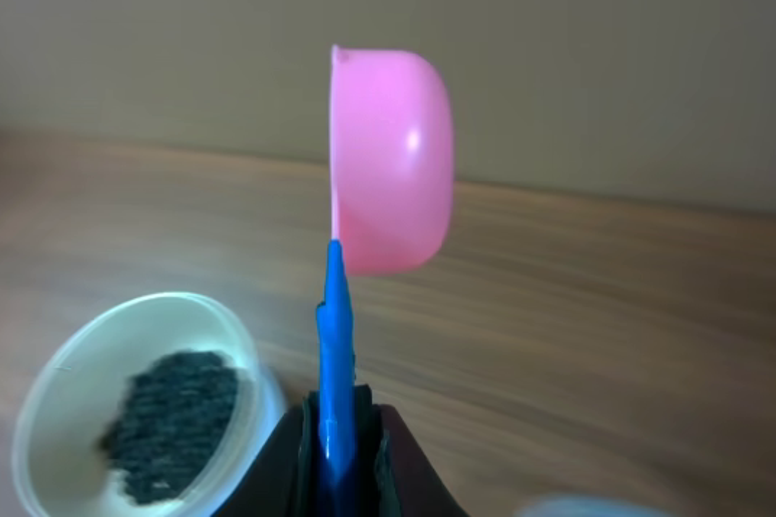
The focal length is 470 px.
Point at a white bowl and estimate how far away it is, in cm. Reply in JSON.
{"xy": [164, 323], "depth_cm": 37.8}
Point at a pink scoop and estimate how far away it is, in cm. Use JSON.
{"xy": [393, 164], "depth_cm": 12.5}
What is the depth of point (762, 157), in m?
0.364
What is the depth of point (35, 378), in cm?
46.7
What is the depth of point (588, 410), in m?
0.345
